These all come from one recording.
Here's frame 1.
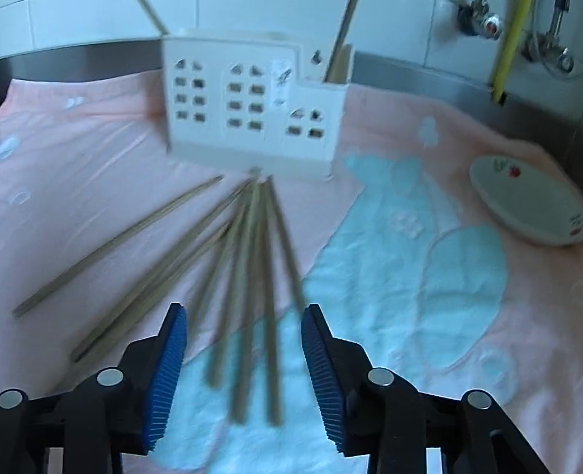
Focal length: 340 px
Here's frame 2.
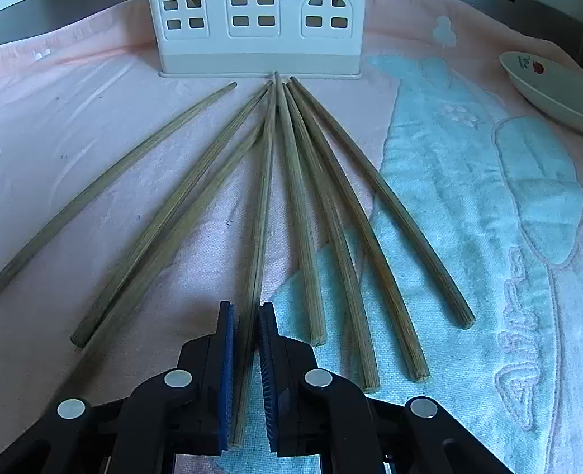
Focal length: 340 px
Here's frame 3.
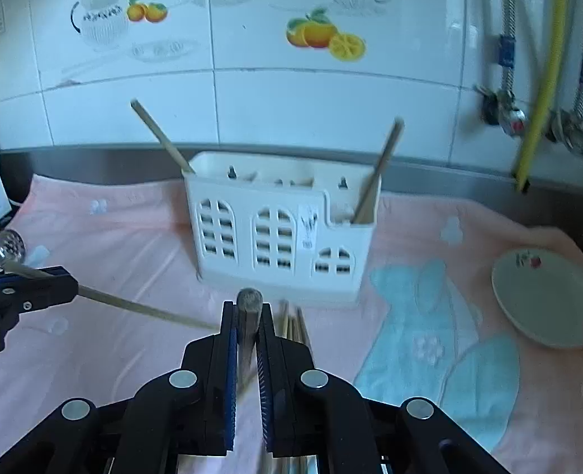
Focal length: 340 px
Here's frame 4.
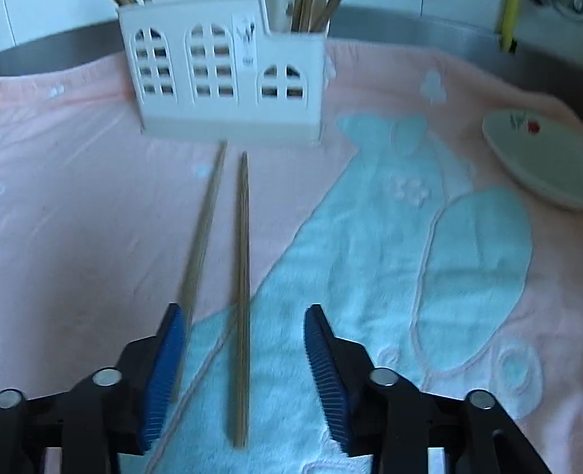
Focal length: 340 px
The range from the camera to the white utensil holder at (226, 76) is 0.272 m.
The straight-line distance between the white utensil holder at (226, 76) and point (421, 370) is 0.266 m.
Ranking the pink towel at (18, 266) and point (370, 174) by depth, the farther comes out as point (370, 174).
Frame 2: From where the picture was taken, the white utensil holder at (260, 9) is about 0.236 m away.
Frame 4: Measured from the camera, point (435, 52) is 0.353 m away.
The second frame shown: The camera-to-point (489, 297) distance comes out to 0.138 m.
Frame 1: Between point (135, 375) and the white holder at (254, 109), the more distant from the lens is the white holder at (254, 109).
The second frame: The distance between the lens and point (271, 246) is 0.153 m.
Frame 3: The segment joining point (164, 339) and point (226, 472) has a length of 0.155 m.
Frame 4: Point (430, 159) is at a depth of 0.310 m.
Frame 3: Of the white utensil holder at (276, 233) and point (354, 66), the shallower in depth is the white utensil holder at (276, 233).
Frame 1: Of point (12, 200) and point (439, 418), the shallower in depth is point (439, 418).
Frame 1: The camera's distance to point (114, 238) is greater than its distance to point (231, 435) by 0.092 m.
